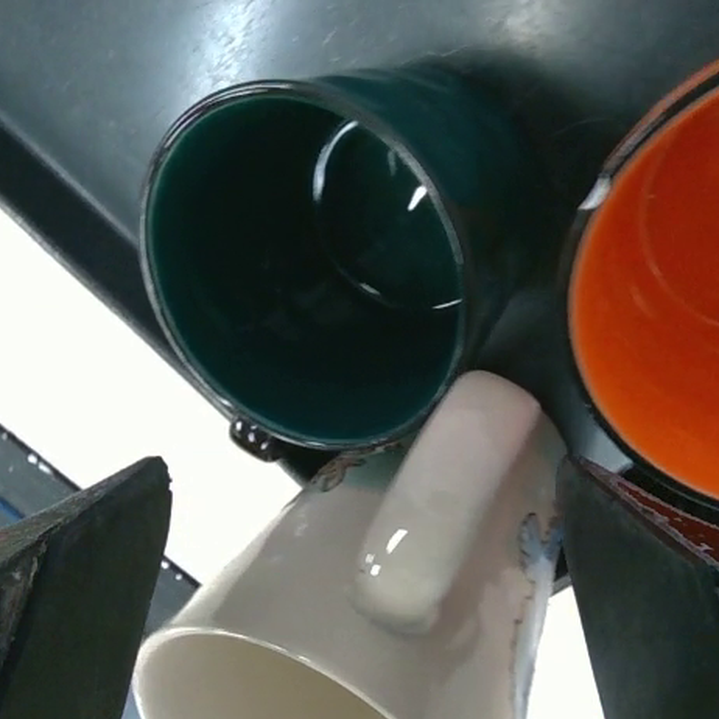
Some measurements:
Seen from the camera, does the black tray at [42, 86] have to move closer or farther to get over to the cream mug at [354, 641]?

closer

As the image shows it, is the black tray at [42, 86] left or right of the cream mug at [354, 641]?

left

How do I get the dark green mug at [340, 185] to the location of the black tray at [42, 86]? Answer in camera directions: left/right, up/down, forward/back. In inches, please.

4.8 inches to the left, 2.1 inches up, 1.7 inches forward

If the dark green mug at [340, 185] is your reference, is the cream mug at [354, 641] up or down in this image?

down

